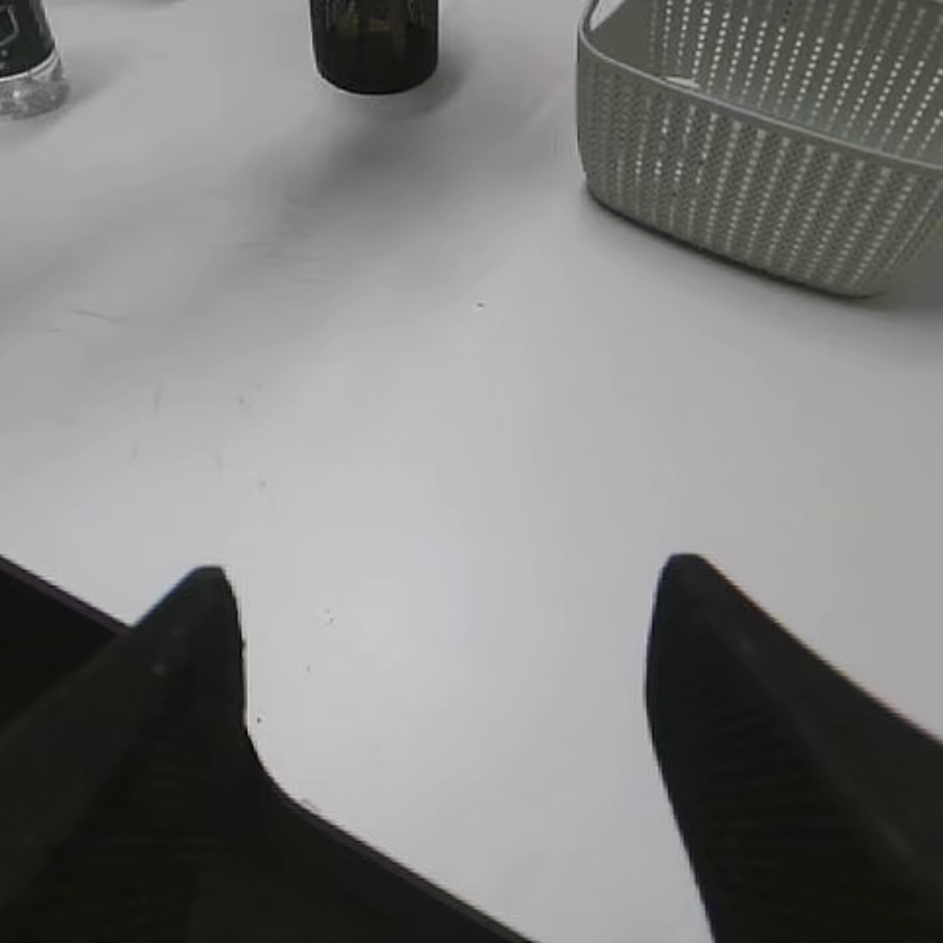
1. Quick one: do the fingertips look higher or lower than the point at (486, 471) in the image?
Lower.
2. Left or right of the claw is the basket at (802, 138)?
Right.
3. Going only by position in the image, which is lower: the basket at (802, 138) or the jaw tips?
The jaw tips.
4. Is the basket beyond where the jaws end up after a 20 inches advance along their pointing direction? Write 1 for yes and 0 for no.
0
